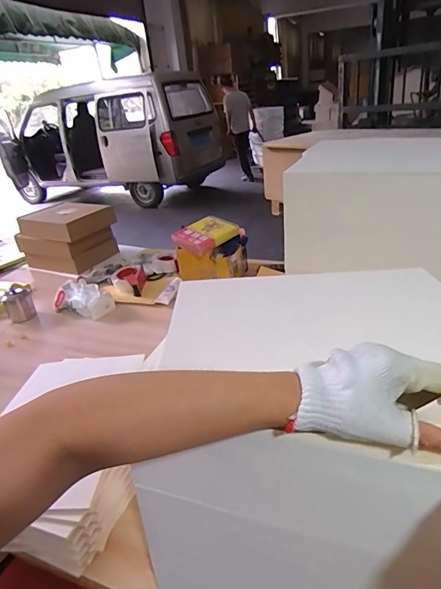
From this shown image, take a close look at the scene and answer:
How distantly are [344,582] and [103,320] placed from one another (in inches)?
46.20

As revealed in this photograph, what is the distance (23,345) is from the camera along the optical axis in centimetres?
137.9

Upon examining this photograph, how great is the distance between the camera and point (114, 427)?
0.327 metres

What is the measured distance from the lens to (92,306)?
1.413 meters

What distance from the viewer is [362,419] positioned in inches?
12.31

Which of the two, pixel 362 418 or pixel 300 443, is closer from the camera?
pixel 362 418

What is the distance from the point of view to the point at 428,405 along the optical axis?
0.322 m

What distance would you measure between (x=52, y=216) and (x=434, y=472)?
188.2 cm

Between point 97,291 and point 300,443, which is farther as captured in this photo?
point 97,291

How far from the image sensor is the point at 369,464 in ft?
1.123

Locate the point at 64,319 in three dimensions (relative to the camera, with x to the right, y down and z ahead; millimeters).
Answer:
(-559, 82, 1454)

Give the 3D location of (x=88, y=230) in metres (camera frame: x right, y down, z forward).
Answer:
(-0.574, -0.286, 1.732)

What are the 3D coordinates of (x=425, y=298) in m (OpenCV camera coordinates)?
(0.291, 0.004, 0.544)

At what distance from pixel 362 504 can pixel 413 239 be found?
0.670 meters

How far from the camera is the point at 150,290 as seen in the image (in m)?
1.520

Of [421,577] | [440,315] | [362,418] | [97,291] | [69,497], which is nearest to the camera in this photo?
[362,418]

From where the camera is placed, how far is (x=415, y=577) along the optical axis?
0.398 m

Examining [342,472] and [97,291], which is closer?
[342,472]

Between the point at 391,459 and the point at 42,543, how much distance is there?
1.993 feet

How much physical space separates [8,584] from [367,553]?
90.8 centimetres

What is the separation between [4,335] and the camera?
1424mm

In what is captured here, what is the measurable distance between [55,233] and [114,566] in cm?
141.1

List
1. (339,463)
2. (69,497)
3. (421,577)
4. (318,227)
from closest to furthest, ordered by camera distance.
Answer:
(339,463)
(421,577)
(69,497)
(318,227)
